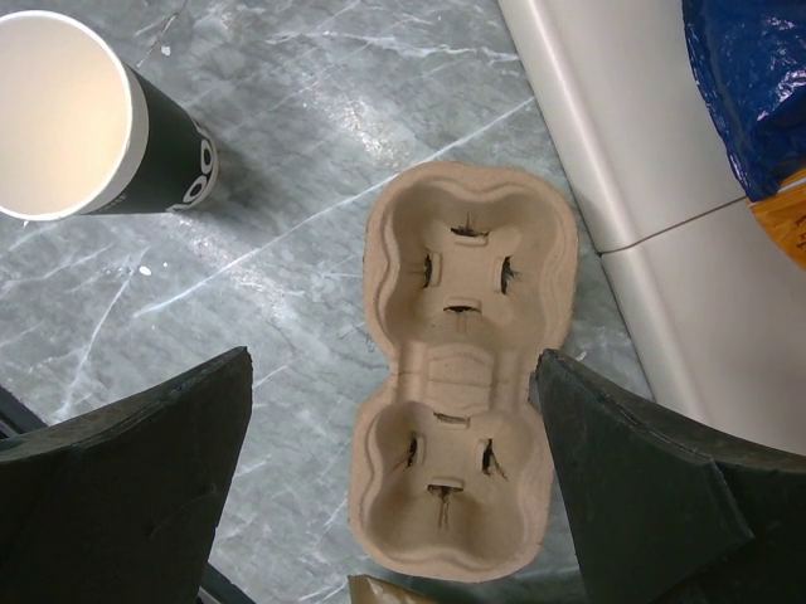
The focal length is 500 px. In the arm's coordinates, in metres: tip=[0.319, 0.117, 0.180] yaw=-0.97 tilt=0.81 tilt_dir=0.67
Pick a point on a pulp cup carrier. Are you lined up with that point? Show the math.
Pulp cup carrier: at (465, 378)
Where the gripper would land, going straight down: (422, 316)
Offset right in the picture ≈ 0.024 m
Offset up in the picture ≈ -0.027 m
Picture right, in the arm's axes = (cos(yaw), sin(yaw)) = (cos(-0.97), sin(-0.97)) = (0.565, -0.825)
Picture up, in the arm's axes = (-sin(yaw), cos(yaw)) = (0.825, 0.565)
Move = offset right × picture right + offset up × picture up = 0.024 × (0.565, -0.825) + (-0.027) × (0.825, 0.565) = (-0.009, -0.035) m
Target = tip + move = (0.319, 0.117) + (-0.009, -0.035) = (0.310, 0.082) m
Distance to move = √((-0.009)² + (-0.035)²) = 0.036 m
Lined up (within 0.02 m)? 0.036 ≥ 0.02, so no
